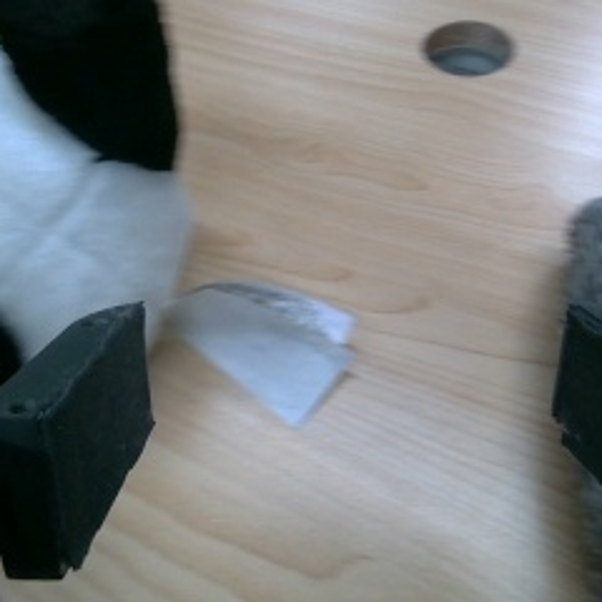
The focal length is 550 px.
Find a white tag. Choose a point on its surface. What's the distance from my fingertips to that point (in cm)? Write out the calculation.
Where the fingertips would meet: at (350, 332), depth ≈ 11.2 cm
White tag: at (272, 342), depth ≈ 21.6 cm
Forward = object depth - fingertip depth = 21.6 - 11.2 = 10.4 cm
Right of the fingertips ≈ -2.3 cm
Down from the fingertips ≈ 1.0 cm
Straight-line distance = √(forward² + right² + down²) = √(10.4² + (-2.3)² + 1.0²) = 10.7 cm
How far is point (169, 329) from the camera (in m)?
0.223
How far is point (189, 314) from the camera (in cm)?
22.6
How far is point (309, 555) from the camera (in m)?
0.174
